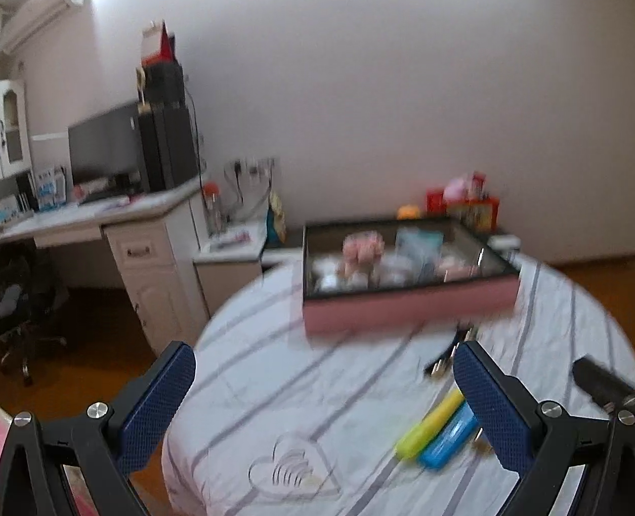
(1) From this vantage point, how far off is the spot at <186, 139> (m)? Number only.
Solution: 1.28
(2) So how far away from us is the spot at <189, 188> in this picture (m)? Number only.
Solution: 1.26
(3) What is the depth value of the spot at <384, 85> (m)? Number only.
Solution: 1.29
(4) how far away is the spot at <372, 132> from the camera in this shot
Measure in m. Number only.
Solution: 1.39
